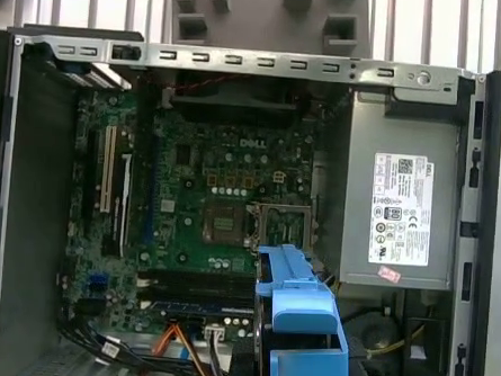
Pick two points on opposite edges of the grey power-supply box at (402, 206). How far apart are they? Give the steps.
Actual size ≈ 12.7 cm
Endpoints: (397, 284), (411, 103)
Size in the image = √((411 - 397)² + (284 - 103)²) = 182 px
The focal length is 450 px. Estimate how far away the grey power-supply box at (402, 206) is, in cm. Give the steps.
Distance from the camera = focal length · actual size / size in the image = 450 · 12.7 / 182 = 31.4 cm
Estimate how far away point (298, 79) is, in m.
0.31
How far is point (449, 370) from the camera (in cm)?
30.5
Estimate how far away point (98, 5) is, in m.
0.47
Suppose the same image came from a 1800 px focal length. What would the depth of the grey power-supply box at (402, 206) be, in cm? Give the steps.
Distance from the camera = focal length · actual size / size in the image = 1800 · 12.7 / 182 = 125.6 cm
